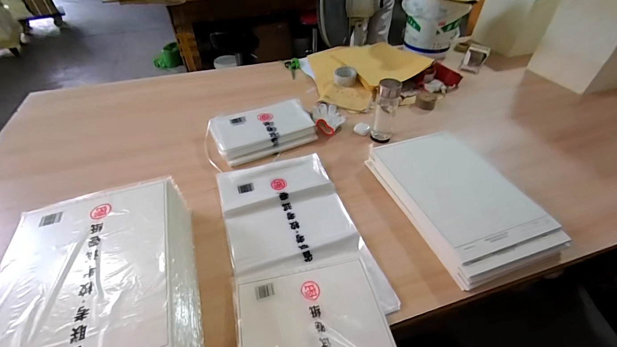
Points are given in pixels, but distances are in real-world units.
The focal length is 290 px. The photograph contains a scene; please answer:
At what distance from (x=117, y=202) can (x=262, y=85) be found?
0.794 m

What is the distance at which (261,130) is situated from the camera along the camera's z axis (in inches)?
35.18

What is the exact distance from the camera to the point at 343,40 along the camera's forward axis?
57.58 inches

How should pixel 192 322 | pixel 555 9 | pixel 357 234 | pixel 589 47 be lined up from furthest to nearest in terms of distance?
pixel 555 9
pixel 589 47
pixel 357 234
pixel 192 322

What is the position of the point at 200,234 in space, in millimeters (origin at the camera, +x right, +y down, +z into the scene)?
(-249, 140, 673)

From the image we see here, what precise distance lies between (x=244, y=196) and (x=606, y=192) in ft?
3.697

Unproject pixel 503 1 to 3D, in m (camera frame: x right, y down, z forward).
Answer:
(0.868, -0.767, 1.304)

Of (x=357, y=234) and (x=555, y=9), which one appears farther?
(x=555, y=9)

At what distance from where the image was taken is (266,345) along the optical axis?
0.490 metres

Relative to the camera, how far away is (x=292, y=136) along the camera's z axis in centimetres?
89.3

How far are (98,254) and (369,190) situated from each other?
591 millimetres

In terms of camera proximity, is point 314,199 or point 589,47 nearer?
point 314,199

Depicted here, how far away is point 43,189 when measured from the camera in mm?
878

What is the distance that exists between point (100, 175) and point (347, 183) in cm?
82.8

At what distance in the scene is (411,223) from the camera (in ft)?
2.262

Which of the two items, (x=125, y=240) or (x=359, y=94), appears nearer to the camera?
(x=125, y=240)

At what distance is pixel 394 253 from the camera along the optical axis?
2.079ft

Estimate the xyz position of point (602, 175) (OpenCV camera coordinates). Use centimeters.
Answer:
(93.6, 0.5, 92.9)

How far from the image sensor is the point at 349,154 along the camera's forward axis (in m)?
0.860

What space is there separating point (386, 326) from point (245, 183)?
474 mm

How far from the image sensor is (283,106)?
962 mm

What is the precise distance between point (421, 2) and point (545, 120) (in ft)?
2.172

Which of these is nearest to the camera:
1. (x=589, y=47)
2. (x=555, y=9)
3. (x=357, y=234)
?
(x=357, y=234)
